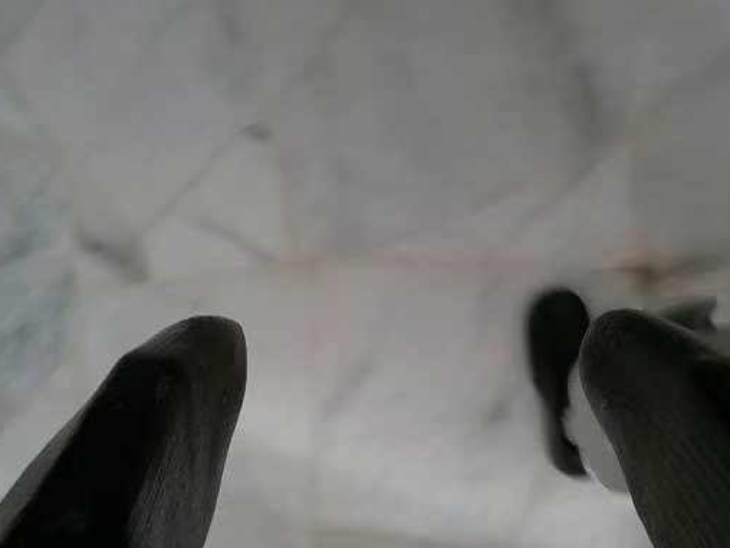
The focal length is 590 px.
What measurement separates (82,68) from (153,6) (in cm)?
12.9

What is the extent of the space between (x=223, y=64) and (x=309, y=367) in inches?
16.18

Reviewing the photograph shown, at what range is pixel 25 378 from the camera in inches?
32.24

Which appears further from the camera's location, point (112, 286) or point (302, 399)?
point (112, 286)

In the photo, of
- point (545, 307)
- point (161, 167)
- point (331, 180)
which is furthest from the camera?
point (161, 167)

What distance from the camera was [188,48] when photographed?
78.3 centimetres

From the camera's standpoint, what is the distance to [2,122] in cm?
82.7

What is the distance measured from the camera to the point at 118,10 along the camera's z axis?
31.66 inches

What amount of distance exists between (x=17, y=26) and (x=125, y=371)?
3.118ft

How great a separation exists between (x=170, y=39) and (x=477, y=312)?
1.786 feet

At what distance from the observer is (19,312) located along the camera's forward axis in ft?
2.681

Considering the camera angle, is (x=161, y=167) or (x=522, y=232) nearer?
(x=522, y=232)

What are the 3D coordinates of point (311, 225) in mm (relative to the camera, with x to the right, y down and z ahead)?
(-64, -57, 696)

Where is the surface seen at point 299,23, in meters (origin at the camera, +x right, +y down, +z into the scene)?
(-0.084, -0.321, 0.757)

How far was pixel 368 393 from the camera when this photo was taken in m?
0.677

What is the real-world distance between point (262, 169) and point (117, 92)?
0.807ft

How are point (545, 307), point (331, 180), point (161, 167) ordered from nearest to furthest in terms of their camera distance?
1. point (545, 307)
2. point (331, 180)
3. point (161, 167)

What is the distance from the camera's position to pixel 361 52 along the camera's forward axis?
0.733 metres

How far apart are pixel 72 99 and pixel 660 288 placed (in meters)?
0.782

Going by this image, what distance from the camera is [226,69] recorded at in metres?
0.768

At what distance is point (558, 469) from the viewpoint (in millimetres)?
624

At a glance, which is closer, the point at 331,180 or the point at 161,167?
the point at 331,180

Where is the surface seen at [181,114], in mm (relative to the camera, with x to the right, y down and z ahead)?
(-241, -210, 775)
